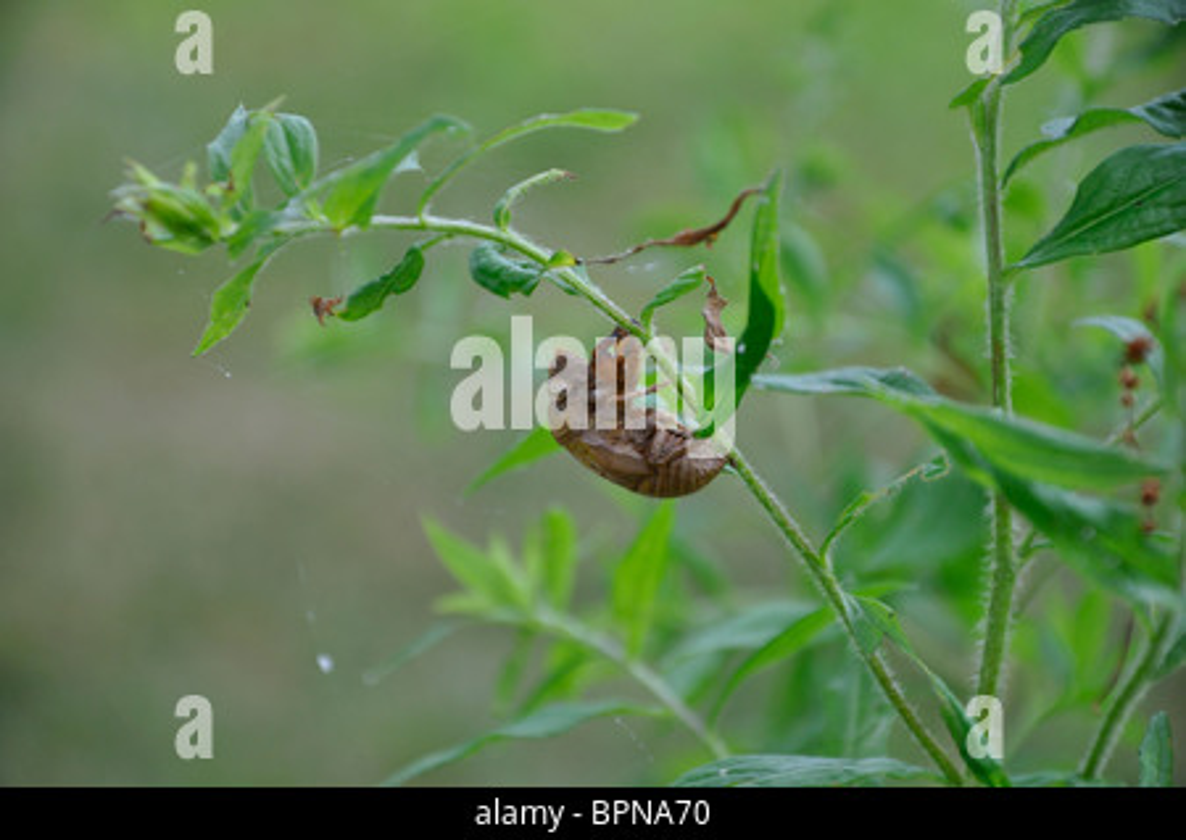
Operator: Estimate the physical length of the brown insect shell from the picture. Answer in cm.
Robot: roughly 2.9 cm
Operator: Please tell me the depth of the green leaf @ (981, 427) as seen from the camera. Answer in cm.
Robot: roughly 23.1 cm
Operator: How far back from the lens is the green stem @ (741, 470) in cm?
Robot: roughly 26.5 cm
